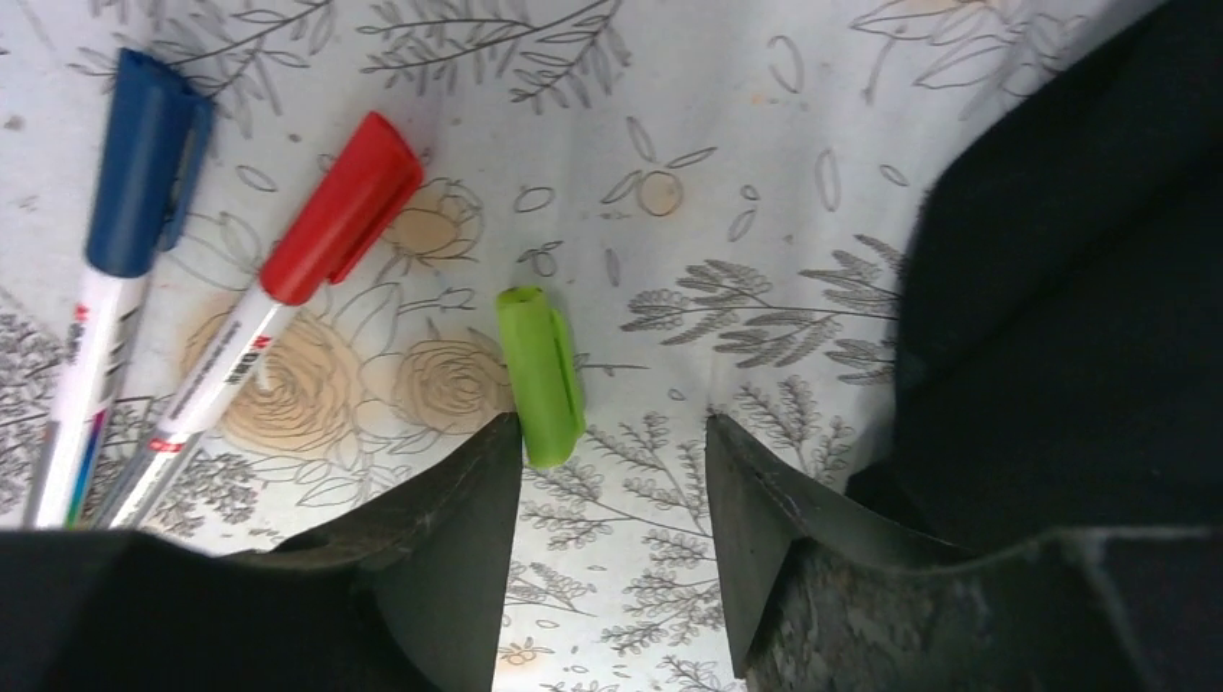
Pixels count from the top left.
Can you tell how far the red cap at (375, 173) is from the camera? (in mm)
Roughly 114 millimetres.
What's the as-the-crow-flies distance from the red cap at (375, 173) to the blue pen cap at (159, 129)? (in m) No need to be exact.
About 0.04 metres apart.
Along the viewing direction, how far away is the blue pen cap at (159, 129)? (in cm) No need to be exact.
I'd estimate 11 centimetres.
